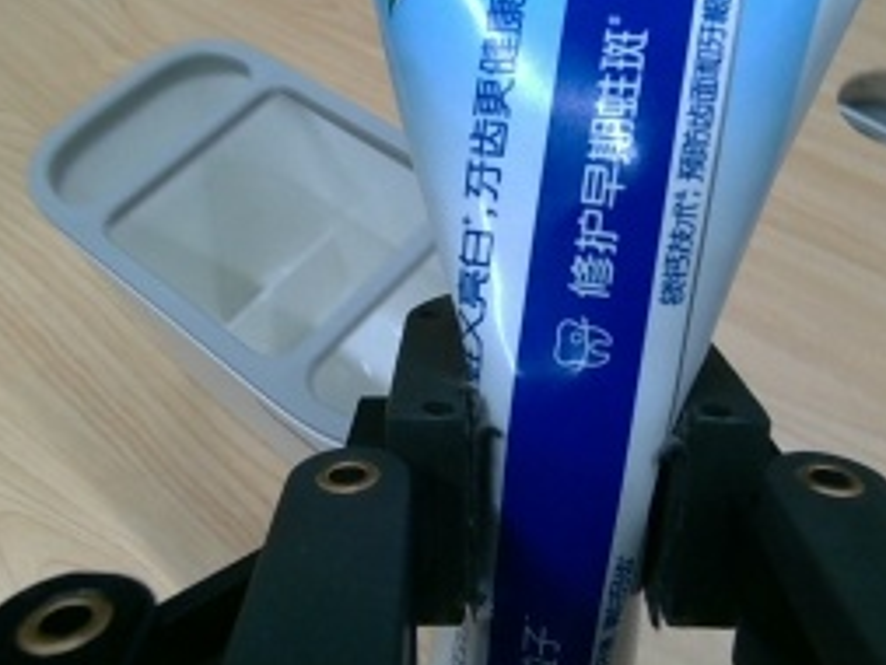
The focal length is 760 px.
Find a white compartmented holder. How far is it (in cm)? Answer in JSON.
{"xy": [222, 180], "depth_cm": 21.2}
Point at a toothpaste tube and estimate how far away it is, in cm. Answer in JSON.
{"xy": [611, 40], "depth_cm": 7.1}
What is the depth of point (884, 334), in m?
0.293
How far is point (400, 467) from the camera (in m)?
0.074
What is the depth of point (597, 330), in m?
0.077
